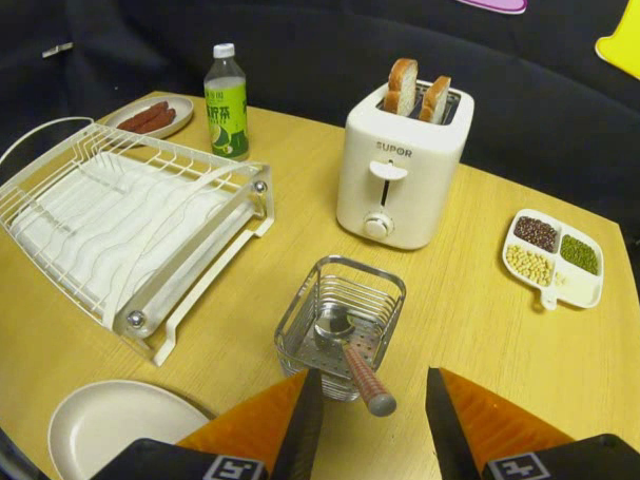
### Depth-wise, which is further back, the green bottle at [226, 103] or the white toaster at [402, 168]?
the green bottle

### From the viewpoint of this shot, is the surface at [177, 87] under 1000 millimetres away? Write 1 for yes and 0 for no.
1

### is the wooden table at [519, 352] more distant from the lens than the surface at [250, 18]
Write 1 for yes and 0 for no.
0

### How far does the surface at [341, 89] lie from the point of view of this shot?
61.5 centimetres

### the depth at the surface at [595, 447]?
5.0 centimetres

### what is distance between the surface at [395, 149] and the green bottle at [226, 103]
26.1 centimetres

